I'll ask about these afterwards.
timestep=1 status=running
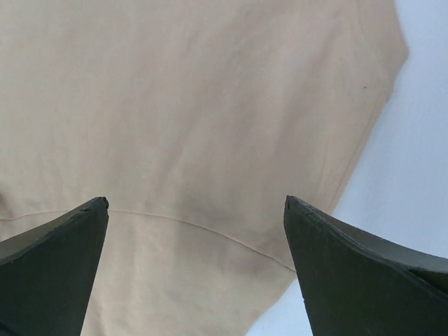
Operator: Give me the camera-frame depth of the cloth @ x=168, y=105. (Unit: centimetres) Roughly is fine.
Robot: 22
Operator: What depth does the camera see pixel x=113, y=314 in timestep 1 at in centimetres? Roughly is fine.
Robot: 21
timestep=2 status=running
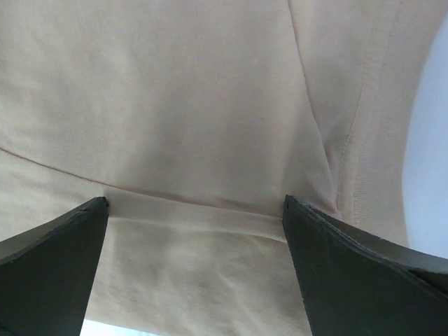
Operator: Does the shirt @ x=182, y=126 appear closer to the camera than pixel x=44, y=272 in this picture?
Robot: Nope.
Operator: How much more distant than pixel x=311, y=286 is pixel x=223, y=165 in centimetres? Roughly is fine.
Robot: 3
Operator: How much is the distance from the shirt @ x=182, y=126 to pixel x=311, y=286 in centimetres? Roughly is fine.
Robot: 9
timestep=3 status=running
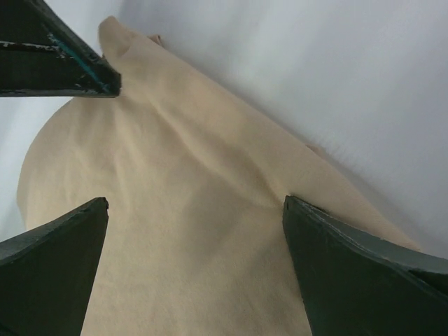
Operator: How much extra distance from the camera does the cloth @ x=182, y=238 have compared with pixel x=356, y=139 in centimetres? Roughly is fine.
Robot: 3
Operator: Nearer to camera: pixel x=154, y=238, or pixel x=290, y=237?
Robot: pixel x=290, y=237
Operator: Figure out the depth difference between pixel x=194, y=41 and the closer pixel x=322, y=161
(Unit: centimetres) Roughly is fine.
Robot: 7
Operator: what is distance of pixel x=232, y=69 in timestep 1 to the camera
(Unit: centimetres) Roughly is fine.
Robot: 22
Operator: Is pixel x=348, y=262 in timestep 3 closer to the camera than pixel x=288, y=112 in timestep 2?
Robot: Yep.
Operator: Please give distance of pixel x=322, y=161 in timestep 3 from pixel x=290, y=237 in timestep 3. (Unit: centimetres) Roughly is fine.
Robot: 4
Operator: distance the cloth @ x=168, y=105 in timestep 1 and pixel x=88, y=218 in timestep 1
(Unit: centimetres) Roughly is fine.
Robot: 12
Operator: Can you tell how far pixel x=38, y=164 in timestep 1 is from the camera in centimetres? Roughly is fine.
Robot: 22
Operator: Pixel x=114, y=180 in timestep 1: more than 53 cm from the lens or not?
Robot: Nope.
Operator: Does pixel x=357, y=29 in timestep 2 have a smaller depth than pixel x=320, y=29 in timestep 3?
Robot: Yep.
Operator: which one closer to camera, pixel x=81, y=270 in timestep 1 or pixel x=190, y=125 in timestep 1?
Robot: pixel x=81, y=270 in timestep 1
